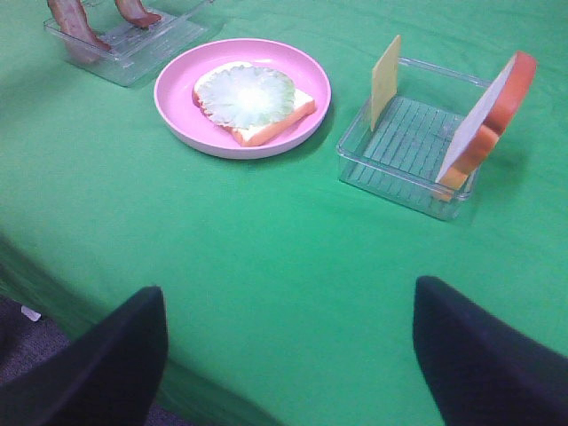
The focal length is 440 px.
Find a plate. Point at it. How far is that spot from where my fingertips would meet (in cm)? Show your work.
Where the fingertips would meet: at (284, 311), depth ≈ 12.0 cm
Plate: at (184, 119), depth ≈ 51.3 cm
Ahead = object depth − fingertip depth = 51.3 − 12.0 = 39.3 cm
Right of the fingertips ≈ -11.6 cm
Down from the fingertips ≈ -12.0 cm
Distance = √(ahead² + right² + down²) = √(39.3² + (-11.6)² + (-12.0)²) = 42.7 cm
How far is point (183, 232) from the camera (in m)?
0.421
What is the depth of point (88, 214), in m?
0.433
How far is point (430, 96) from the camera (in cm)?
56.9
